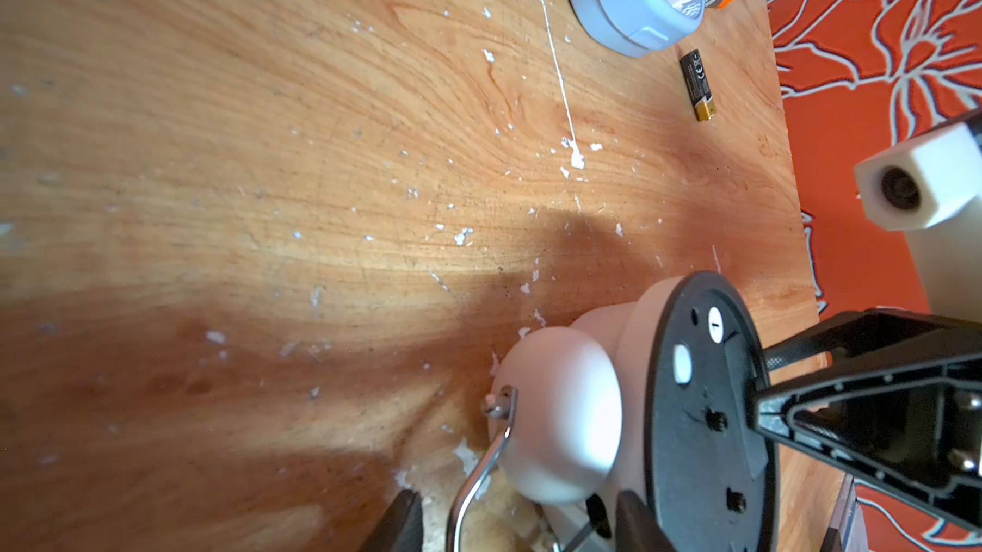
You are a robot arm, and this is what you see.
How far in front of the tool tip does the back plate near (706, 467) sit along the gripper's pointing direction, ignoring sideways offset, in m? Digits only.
0.017
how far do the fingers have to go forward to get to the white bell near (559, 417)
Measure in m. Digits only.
0.011
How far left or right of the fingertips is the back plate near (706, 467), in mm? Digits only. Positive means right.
55
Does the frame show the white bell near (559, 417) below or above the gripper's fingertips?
Above
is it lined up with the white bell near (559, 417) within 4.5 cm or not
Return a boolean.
True
